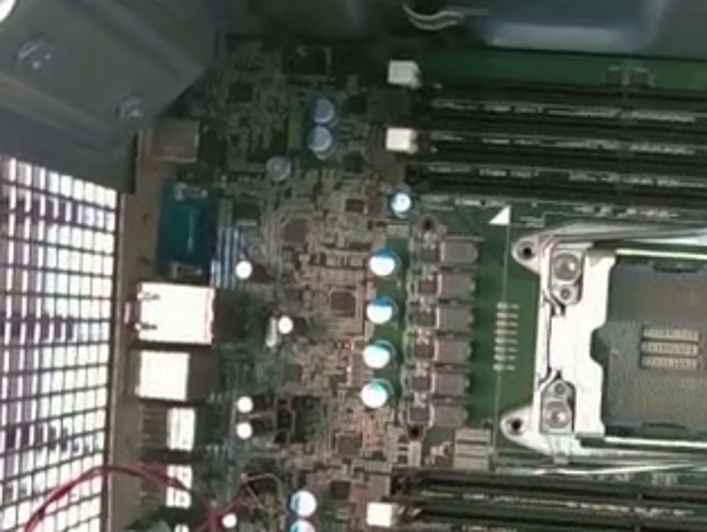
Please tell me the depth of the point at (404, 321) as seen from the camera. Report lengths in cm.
Approx. 29.0 centimetres
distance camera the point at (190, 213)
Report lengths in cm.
Approx. 30.3 centimetres
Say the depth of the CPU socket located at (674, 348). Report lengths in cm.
Approx. 26.9 centimetres
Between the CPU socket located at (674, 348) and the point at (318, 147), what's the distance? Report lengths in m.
Approx. 0.130 metres
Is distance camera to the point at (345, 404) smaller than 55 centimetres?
Yes
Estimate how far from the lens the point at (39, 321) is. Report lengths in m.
Approx. 0.232 metres
